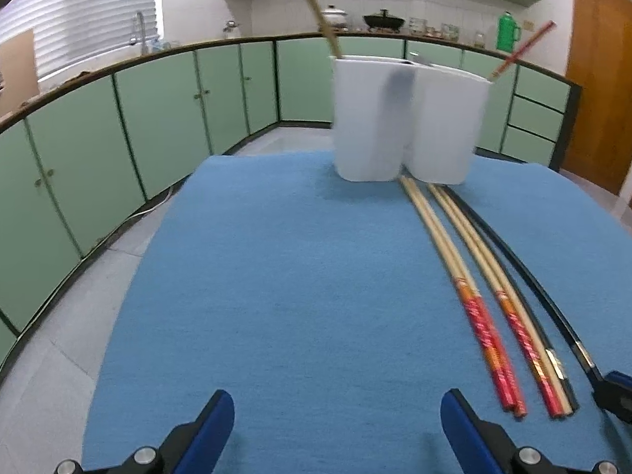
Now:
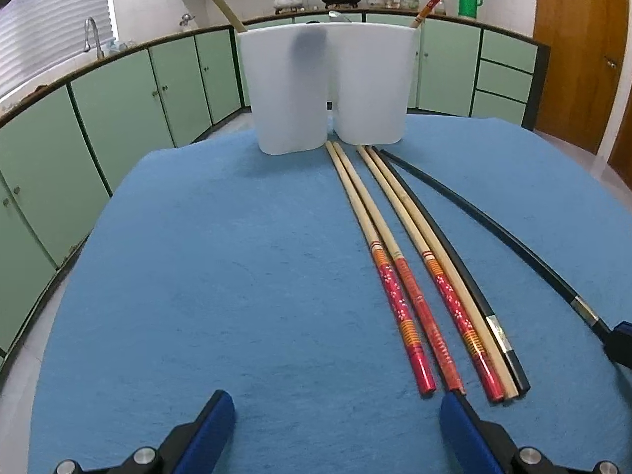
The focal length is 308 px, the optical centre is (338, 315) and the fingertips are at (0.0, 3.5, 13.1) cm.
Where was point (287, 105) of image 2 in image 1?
[372, 137]
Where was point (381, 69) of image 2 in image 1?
[458, 115]
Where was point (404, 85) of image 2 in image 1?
[474, 132]
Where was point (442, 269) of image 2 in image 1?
[513, 307]
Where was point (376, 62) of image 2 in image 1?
[455, 109]
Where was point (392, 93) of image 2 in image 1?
[463, 137]
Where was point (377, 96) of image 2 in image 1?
[449, 138]
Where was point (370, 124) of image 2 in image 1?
[439, 163]
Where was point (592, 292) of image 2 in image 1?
[616, 336]
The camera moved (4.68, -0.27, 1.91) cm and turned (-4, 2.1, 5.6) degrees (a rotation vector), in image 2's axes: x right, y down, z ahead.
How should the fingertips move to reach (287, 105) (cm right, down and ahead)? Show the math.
In image 1: (372, 137)
Lens distortion: too large to triangulate
Depth by eye: about 20.9 cm
Right of the camera: about -4.3 cm
Down from the camera: about -17.5 cm
From the fingertips = (right, down, depth) - fingertips = (-4.3, -17.5, 20.9) - (0.0, 3.5, 13.1) = (-4.3, -21.0, 7.8) cm
Between the fingers? no
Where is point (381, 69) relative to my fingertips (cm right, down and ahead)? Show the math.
In image 1: (458, 115)
Lens distortion: too large to triangulate
Depth by eye: about 19.3 cm
Right of the camera: about 3.6 cm
Down from the camera: about -20.6 cm
From the fingertips = (right, down, depth) - fingertips = (3.6, -20.6, 19.3) - (0.0, 3.5, 13.1) = (3.6, -24.1, 6.2) cm
Between the fingers? no
